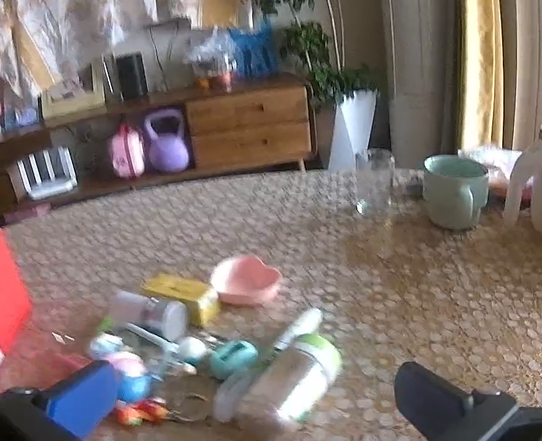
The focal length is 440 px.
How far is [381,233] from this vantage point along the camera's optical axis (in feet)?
1.760

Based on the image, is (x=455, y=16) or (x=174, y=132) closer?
(x=455, y=16)

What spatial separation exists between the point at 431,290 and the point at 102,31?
1.800 m

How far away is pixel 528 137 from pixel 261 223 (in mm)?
1520

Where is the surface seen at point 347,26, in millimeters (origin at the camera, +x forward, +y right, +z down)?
(1824, 346, -887)

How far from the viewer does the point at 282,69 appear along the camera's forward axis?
2016mm

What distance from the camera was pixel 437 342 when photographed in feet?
1.158

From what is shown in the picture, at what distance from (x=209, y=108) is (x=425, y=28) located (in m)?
0.962

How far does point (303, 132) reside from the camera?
1839mm

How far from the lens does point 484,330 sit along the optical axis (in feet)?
1.170

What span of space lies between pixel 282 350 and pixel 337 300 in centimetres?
12.4

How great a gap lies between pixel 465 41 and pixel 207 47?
1.051 metres

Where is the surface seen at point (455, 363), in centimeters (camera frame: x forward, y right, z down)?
(32.6, 15.5, 11.6)

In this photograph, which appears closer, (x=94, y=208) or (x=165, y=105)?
(x=94, y=208)

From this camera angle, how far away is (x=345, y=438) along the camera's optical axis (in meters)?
0.275

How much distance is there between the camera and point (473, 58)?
1489 millimetres

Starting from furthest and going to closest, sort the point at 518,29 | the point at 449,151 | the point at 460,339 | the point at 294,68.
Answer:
the point at 294,68
the point at 449,151
the point at 518,29
the point at 460,339

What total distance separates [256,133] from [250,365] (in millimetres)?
1557

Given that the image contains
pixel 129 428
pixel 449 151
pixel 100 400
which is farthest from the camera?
pixel 449 151

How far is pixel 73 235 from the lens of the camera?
0.625 metres

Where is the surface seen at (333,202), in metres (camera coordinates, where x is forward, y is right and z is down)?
(0.634, 0.091, -0.027)

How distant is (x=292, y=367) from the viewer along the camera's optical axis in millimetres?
296
